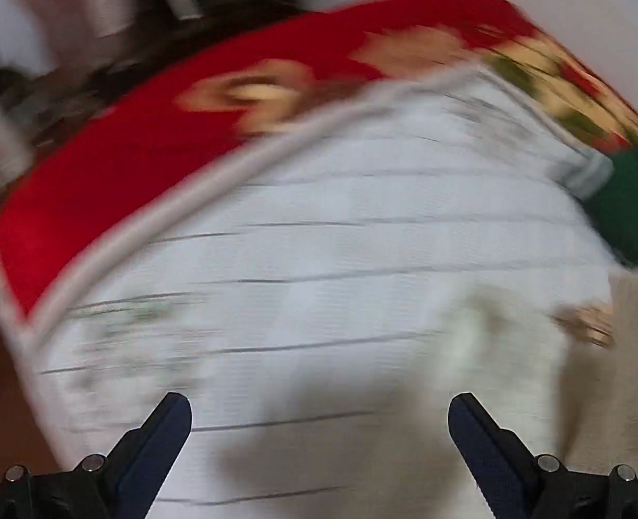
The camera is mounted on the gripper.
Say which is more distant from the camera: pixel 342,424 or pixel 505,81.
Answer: pixel 505,81
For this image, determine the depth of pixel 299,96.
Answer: 0.387m
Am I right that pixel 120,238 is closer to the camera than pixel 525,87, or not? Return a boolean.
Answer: true
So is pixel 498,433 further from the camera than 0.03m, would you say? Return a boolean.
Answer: true
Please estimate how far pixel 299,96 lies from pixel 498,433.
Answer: 0.421m
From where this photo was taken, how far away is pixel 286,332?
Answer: 0.246m
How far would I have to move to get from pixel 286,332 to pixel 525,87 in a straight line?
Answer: 0.646m
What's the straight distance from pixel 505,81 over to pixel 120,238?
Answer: 0.669m
